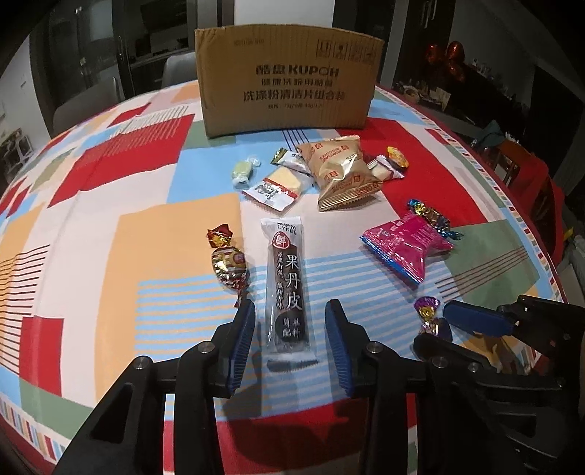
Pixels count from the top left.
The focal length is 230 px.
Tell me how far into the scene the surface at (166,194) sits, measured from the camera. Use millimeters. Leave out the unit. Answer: 197
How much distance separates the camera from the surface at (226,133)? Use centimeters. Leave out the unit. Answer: 26.1
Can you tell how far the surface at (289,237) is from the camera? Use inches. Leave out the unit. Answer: 6.1
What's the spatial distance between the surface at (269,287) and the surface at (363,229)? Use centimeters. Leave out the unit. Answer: 9.4
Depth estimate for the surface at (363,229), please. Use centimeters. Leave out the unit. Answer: 18.3
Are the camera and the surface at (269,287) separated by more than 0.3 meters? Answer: nope
